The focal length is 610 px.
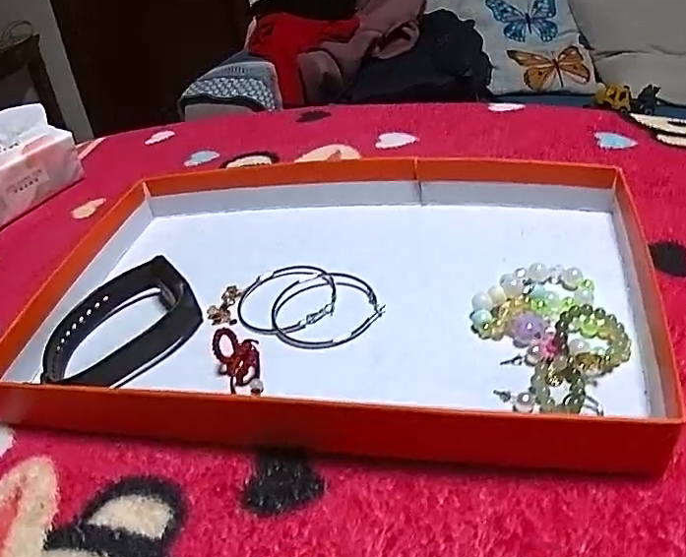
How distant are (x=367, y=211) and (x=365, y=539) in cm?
21.6

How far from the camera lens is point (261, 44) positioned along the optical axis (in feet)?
4.872

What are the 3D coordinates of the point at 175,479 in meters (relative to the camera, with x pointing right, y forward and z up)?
(-0.066, 0.217, -0.075)

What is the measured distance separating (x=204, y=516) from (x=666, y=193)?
322mm

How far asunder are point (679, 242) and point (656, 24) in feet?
5.128

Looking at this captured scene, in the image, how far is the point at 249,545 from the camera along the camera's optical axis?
18.7cm

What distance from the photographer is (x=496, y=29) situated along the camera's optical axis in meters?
1.597

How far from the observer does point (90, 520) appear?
0.207m

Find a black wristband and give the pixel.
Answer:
(126, 333)

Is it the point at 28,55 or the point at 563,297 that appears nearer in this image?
the point at 563,297

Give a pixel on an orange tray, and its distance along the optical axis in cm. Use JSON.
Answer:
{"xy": [328, 424], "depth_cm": 20.3}

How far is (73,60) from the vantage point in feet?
7.678

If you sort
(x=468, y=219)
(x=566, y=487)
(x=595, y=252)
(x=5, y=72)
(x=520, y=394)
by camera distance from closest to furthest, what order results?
(x=566, y=487) → (x=520, y=394) → (x=595, y=252) → (x=468, y=219) → (x=5, y=72)

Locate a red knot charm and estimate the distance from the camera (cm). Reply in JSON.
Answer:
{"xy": [239, 360], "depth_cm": 26.3}

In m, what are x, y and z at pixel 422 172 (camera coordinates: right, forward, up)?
(0.045, 0.347, 0.062)

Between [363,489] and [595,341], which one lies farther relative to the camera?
[595,341]

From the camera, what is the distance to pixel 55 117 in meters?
2.495

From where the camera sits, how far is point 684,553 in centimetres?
15.7

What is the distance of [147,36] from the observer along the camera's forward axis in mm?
2416

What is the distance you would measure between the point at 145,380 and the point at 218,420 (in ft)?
0.230

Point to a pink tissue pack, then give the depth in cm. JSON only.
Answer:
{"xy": [18, 178], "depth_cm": 49.4}
